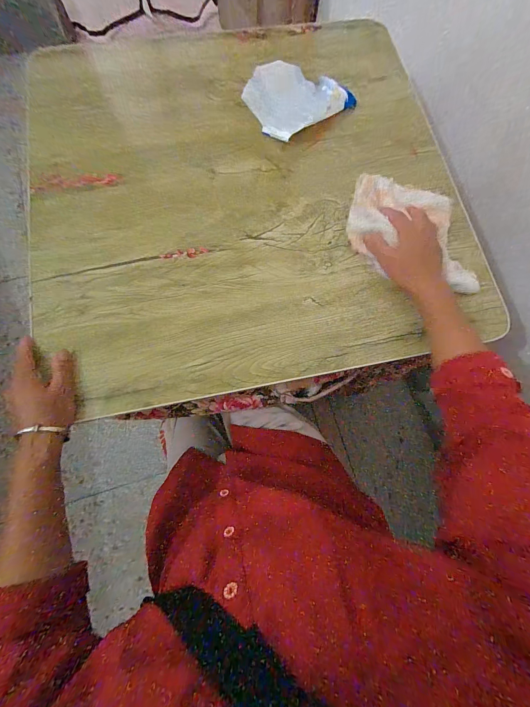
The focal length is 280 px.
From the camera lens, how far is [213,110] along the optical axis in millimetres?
515

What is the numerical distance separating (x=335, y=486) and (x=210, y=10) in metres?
2.493

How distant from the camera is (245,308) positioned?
1.334 feet

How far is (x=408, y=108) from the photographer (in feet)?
1.659

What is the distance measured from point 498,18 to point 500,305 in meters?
0.519

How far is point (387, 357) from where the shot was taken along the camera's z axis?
392mm

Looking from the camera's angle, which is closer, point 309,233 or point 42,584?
point 42,584

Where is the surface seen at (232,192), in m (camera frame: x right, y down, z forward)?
(-0.053, -0.258, 0.452)

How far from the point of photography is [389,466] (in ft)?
1.358

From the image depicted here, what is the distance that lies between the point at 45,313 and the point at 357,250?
18.43 inches

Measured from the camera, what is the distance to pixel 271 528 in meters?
0.434

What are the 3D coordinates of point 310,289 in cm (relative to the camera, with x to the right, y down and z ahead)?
(6.7, -9.5, 41.8)

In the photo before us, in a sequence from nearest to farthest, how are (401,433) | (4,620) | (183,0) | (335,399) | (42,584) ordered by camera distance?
(4,620)
(42,584)
(401,433)
(335,399)
(183,0)

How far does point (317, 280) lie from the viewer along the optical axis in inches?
16.55

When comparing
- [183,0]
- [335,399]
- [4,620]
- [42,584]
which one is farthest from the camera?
[183,0]

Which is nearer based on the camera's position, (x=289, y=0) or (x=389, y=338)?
(x=389, y=338)

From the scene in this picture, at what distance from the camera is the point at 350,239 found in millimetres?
438

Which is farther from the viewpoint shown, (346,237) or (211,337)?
(346,237)

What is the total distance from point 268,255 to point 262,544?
17.30 inches

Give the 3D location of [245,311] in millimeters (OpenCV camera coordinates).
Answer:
(-28, -60, 406)

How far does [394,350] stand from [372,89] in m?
0.492

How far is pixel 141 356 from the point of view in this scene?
1.267 ft

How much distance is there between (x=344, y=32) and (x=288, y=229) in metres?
0.511
